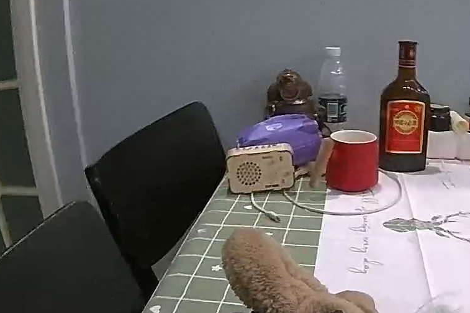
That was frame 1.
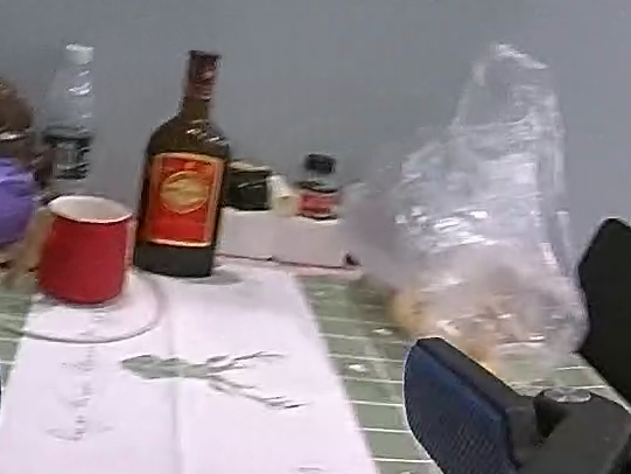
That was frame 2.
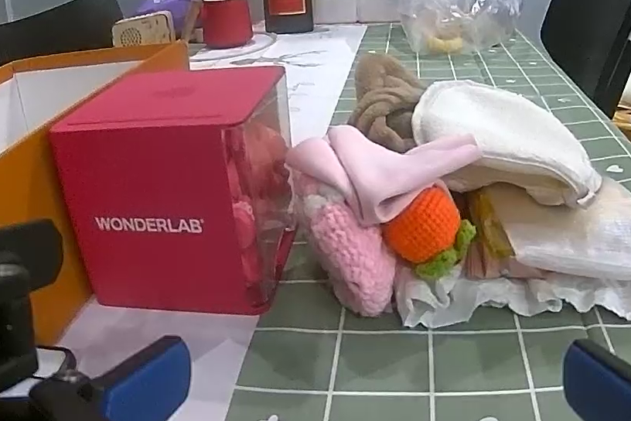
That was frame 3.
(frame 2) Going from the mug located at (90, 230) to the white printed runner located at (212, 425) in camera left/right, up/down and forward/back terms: 116 mm to the right, 139 mm down and 169 mm back.
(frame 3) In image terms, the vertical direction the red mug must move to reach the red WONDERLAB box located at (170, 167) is down.
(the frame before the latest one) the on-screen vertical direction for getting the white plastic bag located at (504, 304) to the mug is up
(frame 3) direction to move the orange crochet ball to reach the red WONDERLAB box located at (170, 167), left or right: left
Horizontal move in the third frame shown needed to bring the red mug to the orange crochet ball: right.
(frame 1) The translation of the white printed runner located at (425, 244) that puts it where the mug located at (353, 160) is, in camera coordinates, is 87 mm to the left, 129 mm up and 133 mm forward.
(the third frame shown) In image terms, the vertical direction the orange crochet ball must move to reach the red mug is up.
